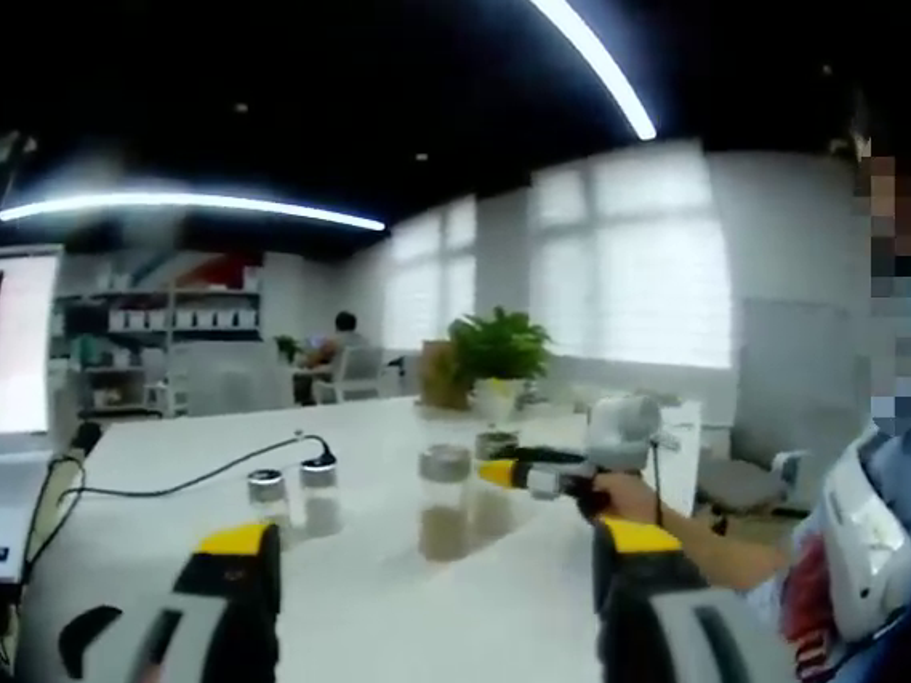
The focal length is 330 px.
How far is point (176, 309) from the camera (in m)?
3.62
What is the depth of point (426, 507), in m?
0.33
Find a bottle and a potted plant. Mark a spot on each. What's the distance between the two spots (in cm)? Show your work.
Bottle: pixel (445, 464), depth ~ 31.9 cm
Potted plant: pixel (498, 351), depth ~ 105.7 cm
Difference across the image ~ 25.4 cm
Depth difference = 105.7 - 31.9 = 73.8 cm
Straight-line distance = sqrt(difference across the image**2 + depth difference**2) = sqrt(25.4**2 + 73.8**2) = 78.0 cm
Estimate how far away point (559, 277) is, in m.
2.60
